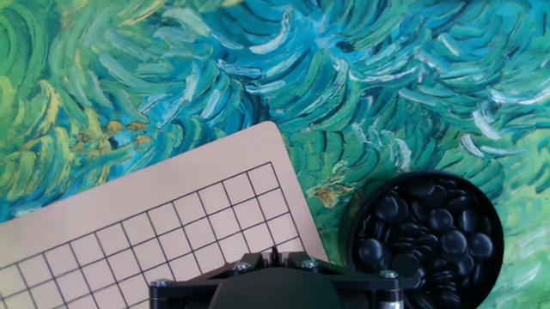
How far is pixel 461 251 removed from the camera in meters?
0.325

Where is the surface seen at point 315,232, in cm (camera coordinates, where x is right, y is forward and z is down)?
(3.4, 34.9, 6.5)

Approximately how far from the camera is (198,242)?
33.9 centimetres

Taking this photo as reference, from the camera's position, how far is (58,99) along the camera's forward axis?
0.321 m

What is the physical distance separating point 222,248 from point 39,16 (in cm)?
24.4

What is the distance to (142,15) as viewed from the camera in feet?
1.060

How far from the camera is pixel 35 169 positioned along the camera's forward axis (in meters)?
0.322

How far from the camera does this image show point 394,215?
0.316 m

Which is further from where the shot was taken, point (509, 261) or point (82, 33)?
point (509, 261)

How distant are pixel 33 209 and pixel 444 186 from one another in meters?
0.339

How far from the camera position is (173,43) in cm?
32.7

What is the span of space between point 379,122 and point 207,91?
15.4 centimetres

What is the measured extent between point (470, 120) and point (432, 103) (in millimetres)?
39

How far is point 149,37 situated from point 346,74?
0.561ft

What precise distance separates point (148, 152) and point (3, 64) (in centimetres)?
13.5

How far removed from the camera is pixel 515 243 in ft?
1.213

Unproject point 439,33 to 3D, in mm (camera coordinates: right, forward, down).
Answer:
(144, 348, -114)

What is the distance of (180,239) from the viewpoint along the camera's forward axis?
1.107ft

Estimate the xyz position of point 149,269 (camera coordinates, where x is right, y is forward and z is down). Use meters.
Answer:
(-0.111, 0.336, 0.095)

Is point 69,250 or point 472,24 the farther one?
point 472,24

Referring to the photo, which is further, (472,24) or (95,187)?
(472,24)
